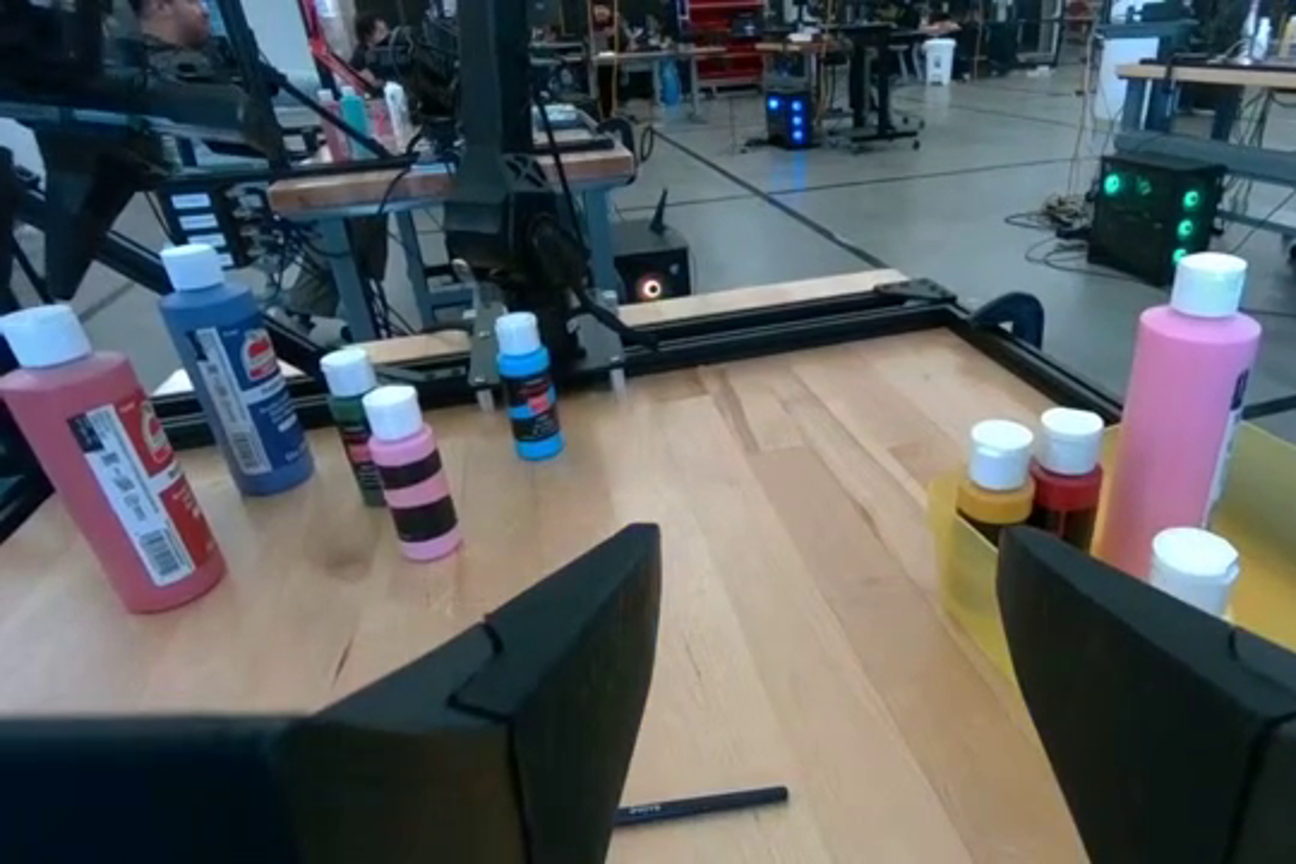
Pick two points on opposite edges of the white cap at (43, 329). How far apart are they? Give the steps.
Real span ~ 2.7 cm
Endpoints: (38, 308), (52, 366)
Span in pixels = sqrt((52 - 38)**2 + (366 - 308)**2) = 60 px
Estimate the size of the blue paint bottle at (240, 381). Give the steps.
Real span ~ 16.3 cm
Endpoints: (182, 247), (287, 487)
Span in pixels = sqrt((287 - 182)**2 + (487 - 247)**2) = 262 px
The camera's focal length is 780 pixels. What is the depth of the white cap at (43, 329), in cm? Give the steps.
Distance = focal length * real span / span in pixels = 780 * 2.7 / 60 = 35.1 cm
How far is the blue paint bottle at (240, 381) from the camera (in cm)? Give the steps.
Distance = focal length * real span / span in pixels = 780 * 16.3 / 262 = 48.5 cm
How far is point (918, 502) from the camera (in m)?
0.479
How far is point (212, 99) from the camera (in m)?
0.359
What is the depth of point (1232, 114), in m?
3.538
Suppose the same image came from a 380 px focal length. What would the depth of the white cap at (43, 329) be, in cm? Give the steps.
Distance = focal length * real span / span in pixels = 380 * 2.7 / 60 = 17.1 cm
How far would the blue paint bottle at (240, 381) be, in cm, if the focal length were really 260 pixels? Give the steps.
Distance = focal length * real span / span in pixels = 260 * 16.3 / 262 = 16.2 cm
